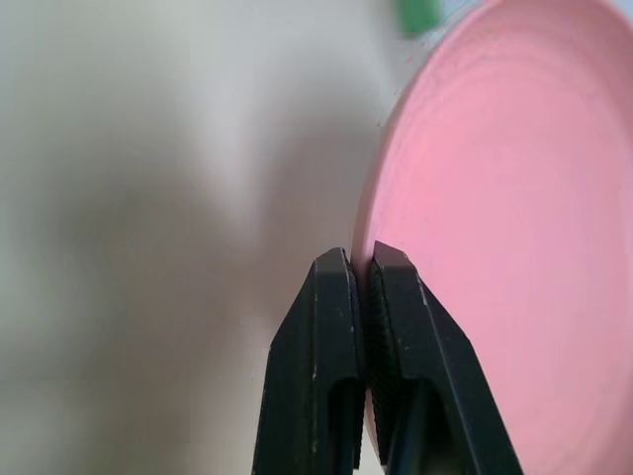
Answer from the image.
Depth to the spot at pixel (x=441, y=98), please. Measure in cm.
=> roughly 12.5 cm
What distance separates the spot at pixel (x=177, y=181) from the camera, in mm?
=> roughly 154 mm
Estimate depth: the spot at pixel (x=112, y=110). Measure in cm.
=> roughly 14.0 cm
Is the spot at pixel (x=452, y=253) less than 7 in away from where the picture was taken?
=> yep
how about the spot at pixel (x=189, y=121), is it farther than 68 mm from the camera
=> yep
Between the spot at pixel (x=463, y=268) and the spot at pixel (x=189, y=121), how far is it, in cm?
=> roughly 12.4 cm
